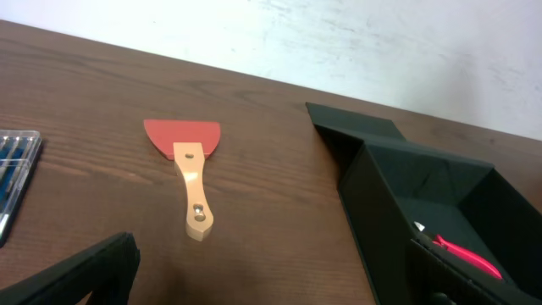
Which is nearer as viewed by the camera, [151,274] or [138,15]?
[151,274]

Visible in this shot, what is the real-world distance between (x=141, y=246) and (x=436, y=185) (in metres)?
0.365

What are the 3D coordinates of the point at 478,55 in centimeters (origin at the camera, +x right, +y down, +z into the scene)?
(43.8, -21.0, 58.1)

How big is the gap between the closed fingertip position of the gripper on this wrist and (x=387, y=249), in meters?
0.193

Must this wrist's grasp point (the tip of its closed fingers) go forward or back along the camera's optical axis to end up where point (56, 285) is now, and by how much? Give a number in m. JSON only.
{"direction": "back", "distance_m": 0.034}

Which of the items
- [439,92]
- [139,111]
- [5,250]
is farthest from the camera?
[439,92]

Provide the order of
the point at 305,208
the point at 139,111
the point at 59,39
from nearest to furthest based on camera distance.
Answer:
the point at 305,208 < the point at 139,111 < the point at 59,39

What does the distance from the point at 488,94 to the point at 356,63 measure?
13.50 inches

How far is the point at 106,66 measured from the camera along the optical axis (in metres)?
0.456

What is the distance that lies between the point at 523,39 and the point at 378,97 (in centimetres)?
30.5

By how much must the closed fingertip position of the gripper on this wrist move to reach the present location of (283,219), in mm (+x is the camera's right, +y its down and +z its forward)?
(12, 39, 209)

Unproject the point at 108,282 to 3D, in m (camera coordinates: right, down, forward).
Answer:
(-0.049, 0.038, 0.081)

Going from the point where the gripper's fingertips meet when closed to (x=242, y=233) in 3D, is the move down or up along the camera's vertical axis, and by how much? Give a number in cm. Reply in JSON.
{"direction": "down", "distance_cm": 4.7}

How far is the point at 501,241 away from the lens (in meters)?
0.329

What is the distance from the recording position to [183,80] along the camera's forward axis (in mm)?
489

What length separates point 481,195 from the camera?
36.2 cm

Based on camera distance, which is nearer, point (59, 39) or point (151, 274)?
point (151, 274)

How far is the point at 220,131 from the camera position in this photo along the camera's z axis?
15.74 inches

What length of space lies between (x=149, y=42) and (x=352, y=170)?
448mm

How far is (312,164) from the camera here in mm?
397

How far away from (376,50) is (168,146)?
457mm

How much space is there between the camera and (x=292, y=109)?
508mm

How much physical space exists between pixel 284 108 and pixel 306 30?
163 mm

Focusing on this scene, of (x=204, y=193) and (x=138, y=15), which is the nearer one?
(x=204, y=193)

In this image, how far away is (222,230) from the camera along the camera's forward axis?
0.897ft

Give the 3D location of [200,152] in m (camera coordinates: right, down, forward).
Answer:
(-0.087, -0.002, 0.331)

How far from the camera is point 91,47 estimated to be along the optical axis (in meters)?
0.493
